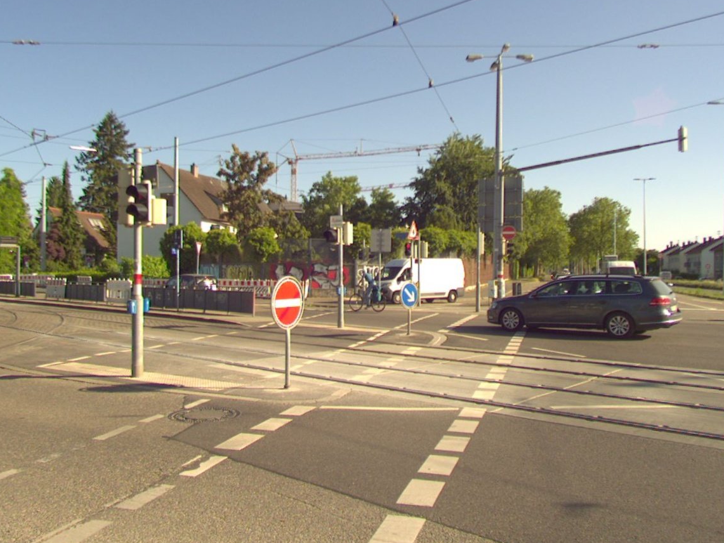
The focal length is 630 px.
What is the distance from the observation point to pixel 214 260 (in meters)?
40.1

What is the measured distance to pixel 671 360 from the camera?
454 inches

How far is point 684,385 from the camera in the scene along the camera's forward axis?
8.80 m

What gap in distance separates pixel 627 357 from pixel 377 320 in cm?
1063

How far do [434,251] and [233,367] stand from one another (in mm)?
32099

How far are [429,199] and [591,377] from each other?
172 feet

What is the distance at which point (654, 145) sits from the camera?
24581 mm

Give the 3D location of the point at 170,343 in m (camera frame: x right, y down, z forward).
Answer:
(-4.29, 1.57, 14.00)

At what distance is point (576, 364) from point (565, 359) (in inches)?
37.0

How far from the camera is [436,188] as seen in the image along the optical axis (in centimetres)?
5760

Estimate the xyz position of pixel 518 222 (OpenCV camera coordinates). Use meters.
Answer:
(7.77, -2.38, 31.99)

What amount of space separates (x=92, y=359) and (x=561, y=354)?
879cm

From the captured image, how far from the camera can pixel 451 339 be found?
48.8 feet

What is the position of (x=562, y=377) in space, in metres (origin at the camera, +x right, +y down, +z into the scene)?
(2.96, 1.51, 9.51)

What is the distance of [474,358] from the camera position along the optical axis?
11.8 m

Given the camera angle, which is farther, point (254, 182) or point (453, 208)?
point (453, 208)

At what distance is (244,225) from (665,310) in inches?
1406

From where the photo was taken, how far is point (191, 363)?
34.9 ft

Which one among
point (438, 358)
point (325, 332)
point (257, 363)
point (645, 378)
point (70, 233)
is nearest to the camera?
point (645, 378)

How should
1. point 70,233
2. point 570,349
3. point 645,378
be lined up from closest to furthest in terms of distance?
1. point 645,378
2. point 570,349
3. point 70,233

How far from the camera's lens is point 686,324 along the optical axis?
14.5 m

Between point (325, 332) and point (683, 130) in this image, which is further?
point (683, 130)

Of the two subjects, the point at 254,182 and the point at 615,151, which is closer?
the point at 615,151
